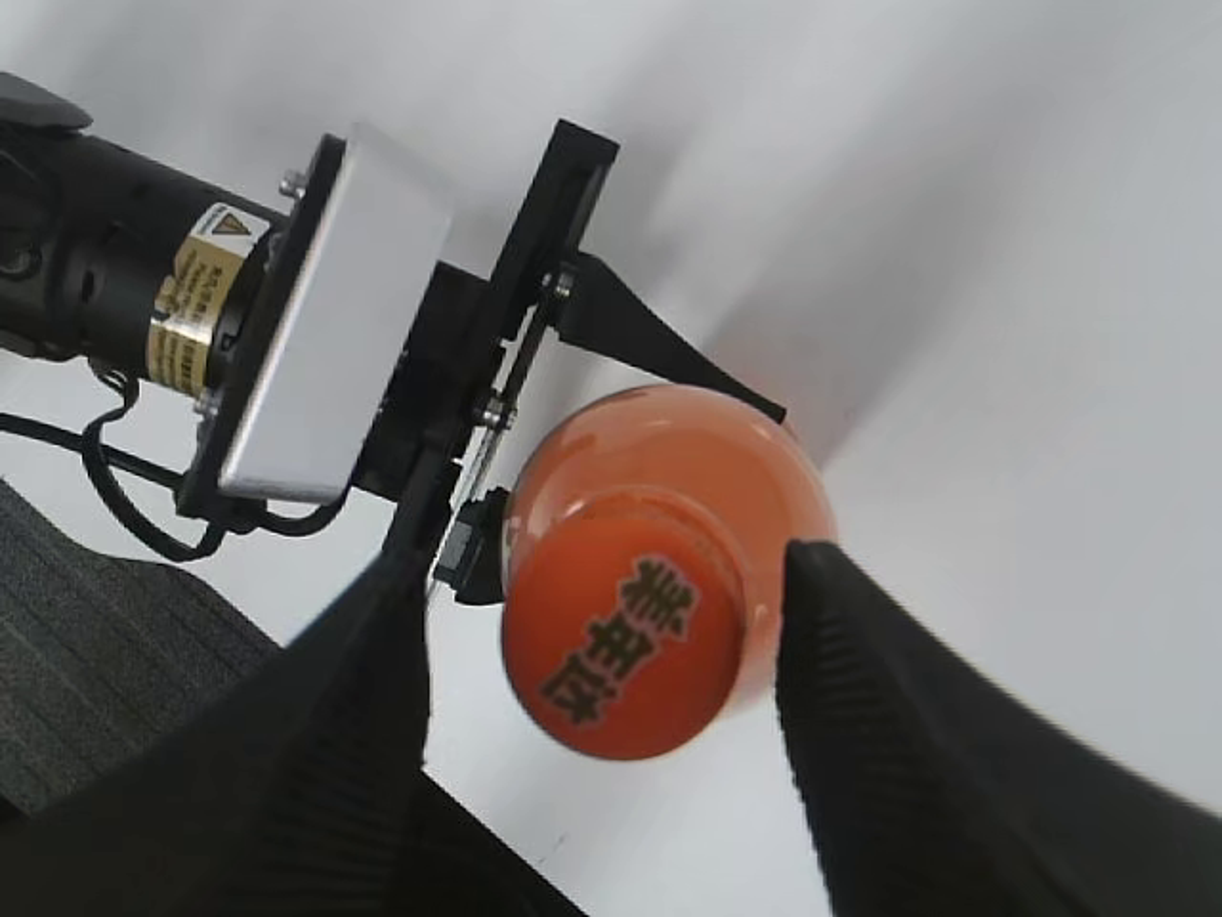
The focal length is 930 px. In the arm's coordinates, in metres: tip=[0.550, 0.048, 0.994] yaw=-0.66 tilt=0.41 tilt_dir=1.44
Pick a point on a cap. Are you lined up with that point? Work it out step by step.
Cap: at (621, 640)
Going straight down, the gripper lands at: (606, 620)
Error right in the image ≈ 0.005 m
Error up in the image ≈ 0.002 m
Image right, in the arm's axes = (cos(yaw), sin(yaw)) = (cos(-0.66), sin(-0.66)) = (0.790, -0.613)
Image up, in the arm's axes = (-sin(yaw), cos(yaw)) = (0.613, 0.790)
Move = error right · image right + error up · image up = 0.005 · (0.790, -0.613) + 0.002 · (0.613, 0.790) = (0.005, -0.001) m
Target = tip + move = (0.550, 0.048) + (0.005, -0.001) = (0.555, 0.047) m
Length of the move = √(0.005² + (-0.001)²) = 0.005 m
Lined up (within 0.02 m)? 0.005 < 0.02, so yes
